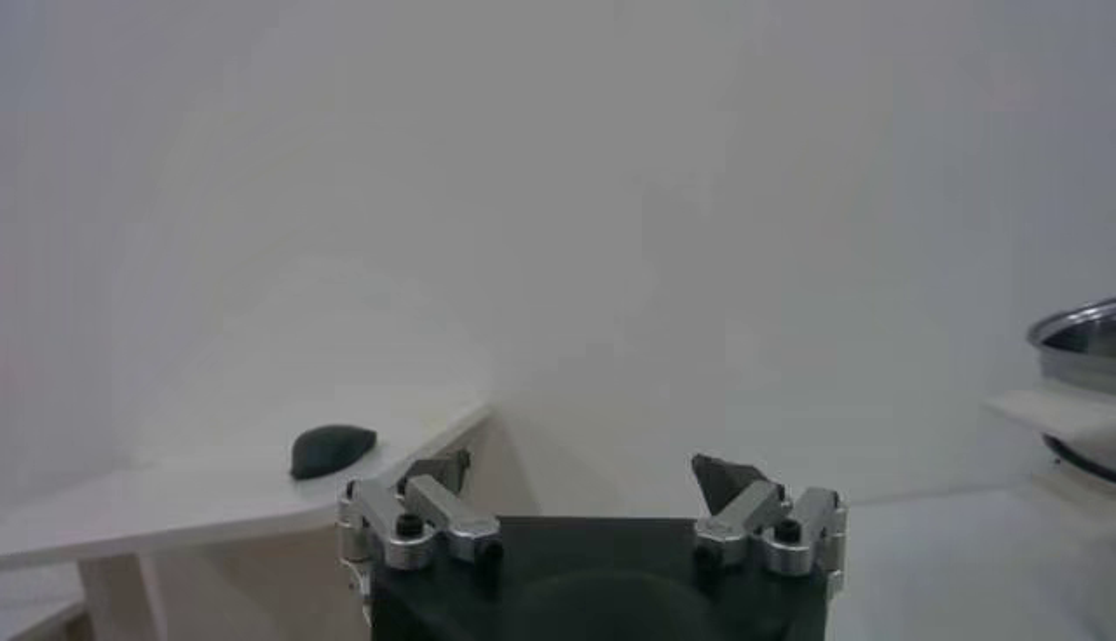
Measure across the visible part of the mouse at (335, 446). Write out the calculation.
Physical span: about 8.4 cm
Edges: (291, 459), (375, 435)
Span in pixels = sqrt((375 - 291)^2 + (459 - 435)^2) = 87 px
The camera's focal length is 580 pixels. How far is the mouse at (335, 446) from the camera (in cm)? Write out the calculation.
Distance = focal length * physical span / span in pixels = 580 * 8.4 / 87 = 56.0 cm
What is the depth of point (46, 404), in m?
0.906
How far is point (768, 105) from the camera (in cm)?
63.1
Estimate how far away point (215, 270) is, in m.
0.808
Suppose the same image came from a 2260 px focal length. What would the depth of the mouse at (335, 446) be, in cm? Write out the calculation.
Distance = focal length * physical span / span in pixels = 2260 * 8.4 / 87 = 218.2 cm
